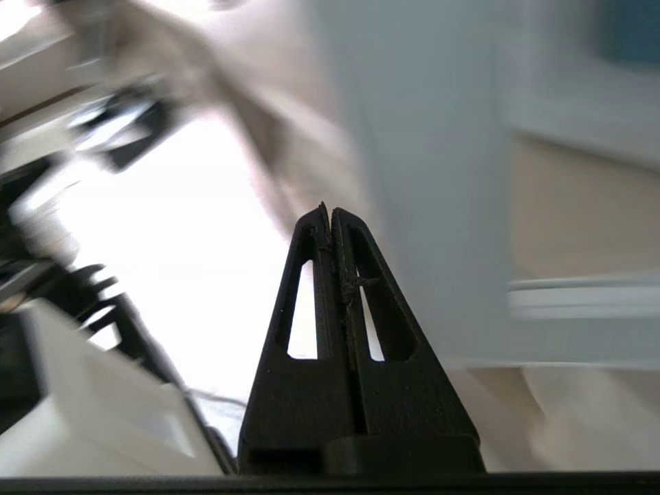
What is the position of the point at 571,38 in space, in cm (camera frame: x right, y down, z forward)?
(23.0, -20.0, 44.5)

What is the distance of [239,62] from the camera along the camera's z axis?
893mm

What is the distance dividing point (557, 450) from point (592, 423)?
0.083 meters

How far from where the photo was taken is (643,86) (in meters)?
0.412

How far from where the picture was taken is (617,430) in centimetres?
62.6

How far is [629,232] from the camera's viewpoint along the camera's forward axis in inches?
15.82

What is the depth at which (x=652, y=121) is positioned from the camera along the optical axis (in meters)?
0.393

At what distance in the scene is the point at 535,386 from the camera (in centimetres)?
77.1

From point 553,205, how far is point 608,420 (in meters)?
0.381

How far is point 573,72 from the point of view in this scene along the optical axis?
0.445 m

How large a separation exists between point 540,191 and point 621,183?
0.209ft

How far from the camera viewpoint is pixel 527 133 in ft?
1.543

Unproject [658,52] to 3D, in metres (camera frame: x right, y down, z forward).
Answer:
(0.275, -0.164, 0.398)

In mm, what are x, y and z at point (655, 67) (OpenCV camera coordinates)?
(281, -156, 410)

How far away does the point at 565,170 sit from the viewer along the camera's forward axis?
1.464 feet
